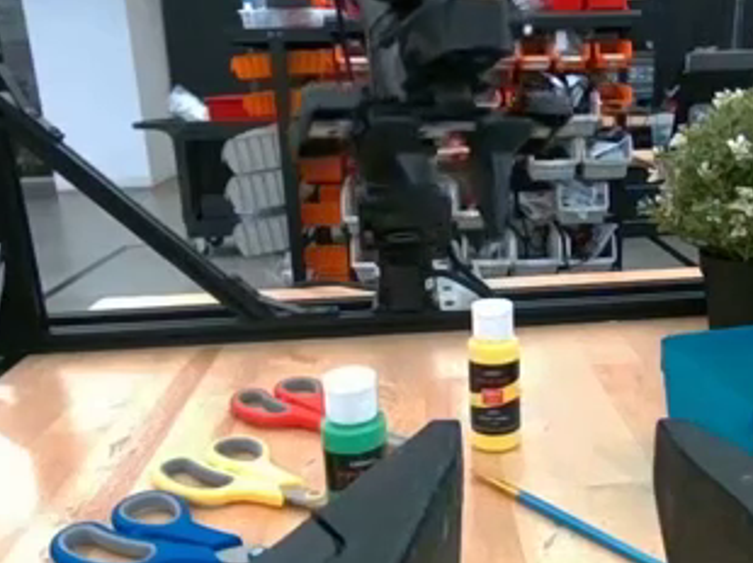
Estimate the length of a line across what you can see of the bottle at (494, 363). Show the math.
Actual size: about 10.0 cm
Edges: (494, 299), (494, 450)
Size in pixels = 450 - 299 = 151 px
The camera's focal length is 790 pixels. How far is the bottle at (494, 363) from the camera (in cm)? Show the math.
Depth = focal length * actual size / size in pixels = 790 * 10.0 / 151 = 52.3 cm
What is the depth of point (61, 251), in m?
3.830
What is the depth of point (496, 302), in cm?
51.0
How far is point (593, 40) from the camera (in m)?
2.255
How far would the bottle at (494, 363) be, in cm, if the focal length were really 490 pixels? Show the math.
Depth = focal length * actual size / size in pixels = 490 * 10.0 / 151 = 32.5 cm
